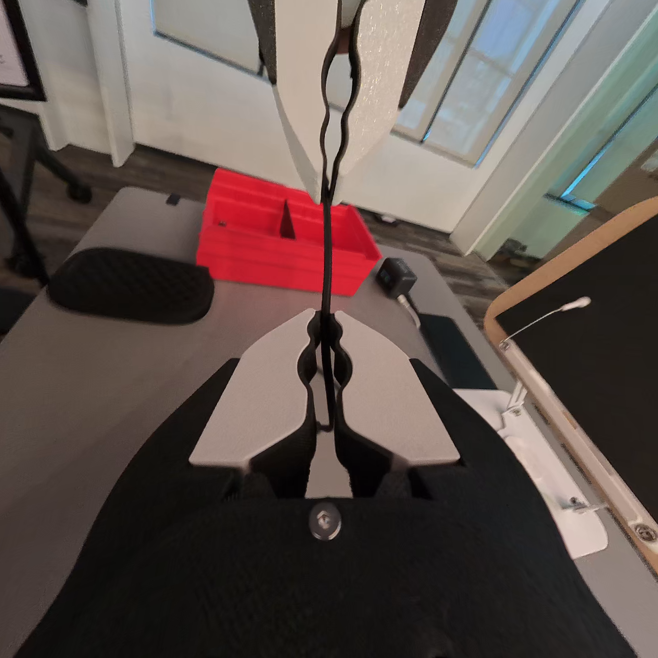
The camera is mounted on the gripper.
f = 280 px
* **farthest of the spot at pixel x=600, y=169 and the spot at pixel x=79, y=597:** spot at pixel x=600, y=169
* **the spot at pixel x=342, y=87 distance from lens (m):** 2.3
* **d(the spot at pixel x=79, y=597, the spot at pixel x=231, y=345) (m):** 0.3
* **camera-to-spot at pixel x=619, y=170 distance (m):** 3.3
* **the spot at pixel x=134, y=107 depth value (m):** 2.1
